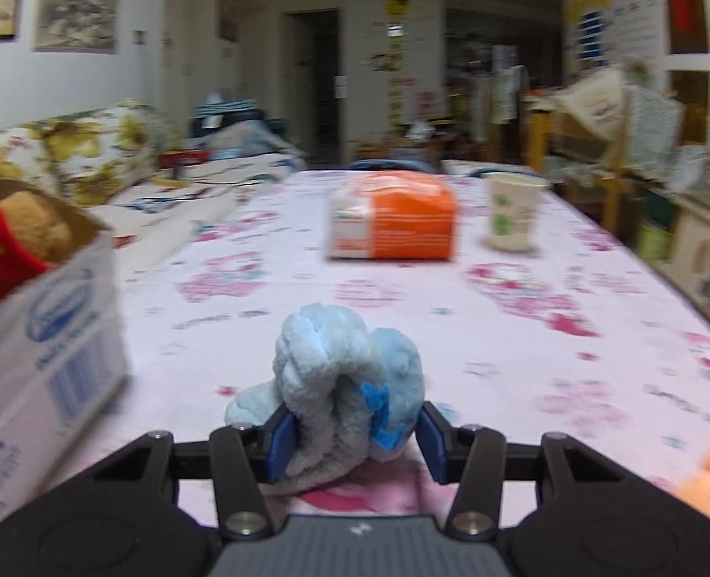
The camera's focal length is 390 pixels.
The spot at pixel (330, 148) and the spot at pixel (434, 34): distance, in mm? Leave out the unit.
1664
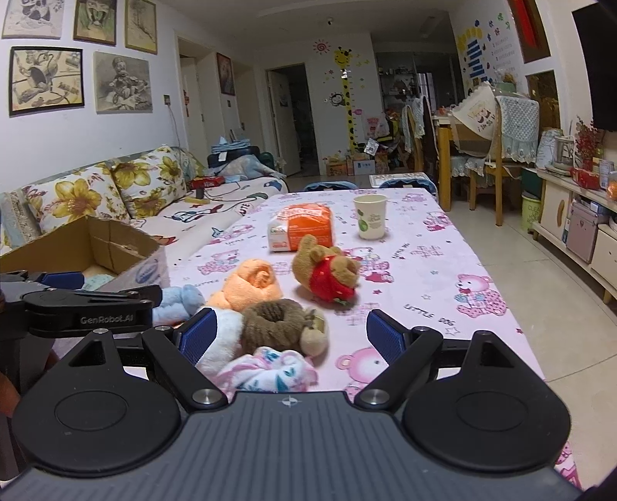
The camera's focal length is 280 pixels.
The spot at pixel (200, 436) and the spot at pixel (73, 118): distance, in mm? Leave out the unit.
1863
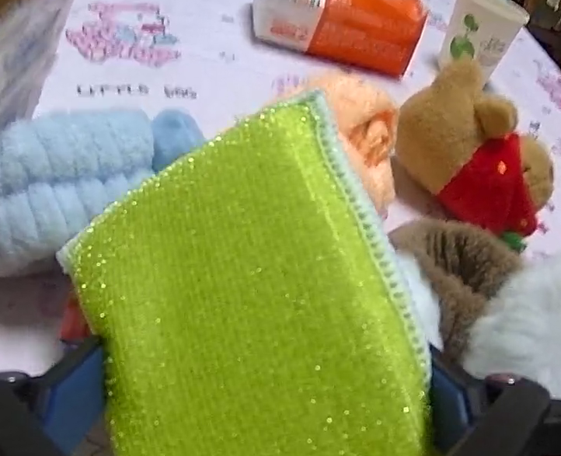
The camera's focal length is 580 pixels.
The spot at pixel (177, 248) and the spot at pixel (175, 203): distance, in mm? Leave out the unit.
10
